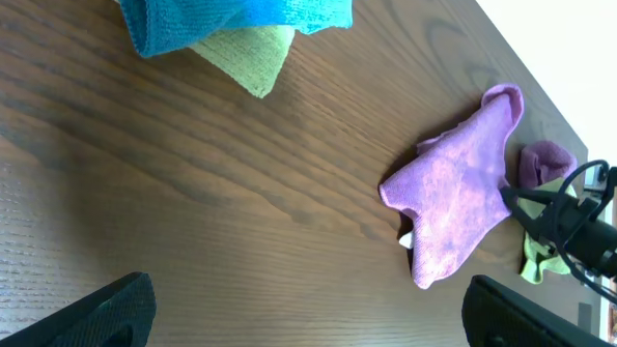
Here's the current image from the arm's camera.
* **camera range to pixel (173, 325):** 20.5 cm
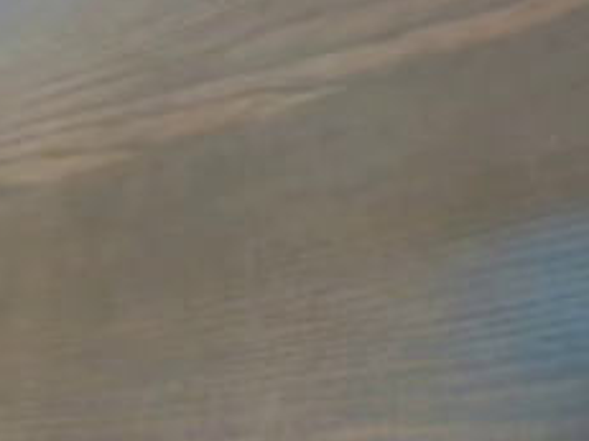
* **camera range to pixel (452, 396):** 28.1 cm
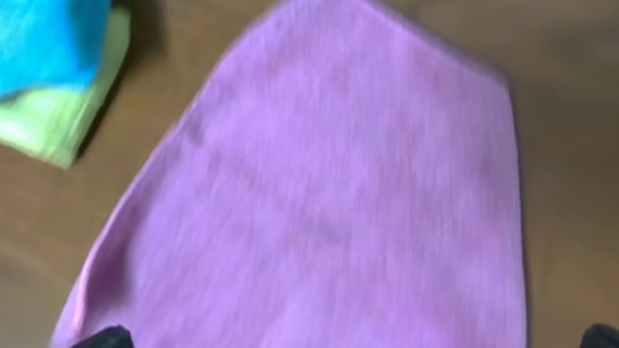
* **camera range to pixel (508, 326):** 27.4 cm
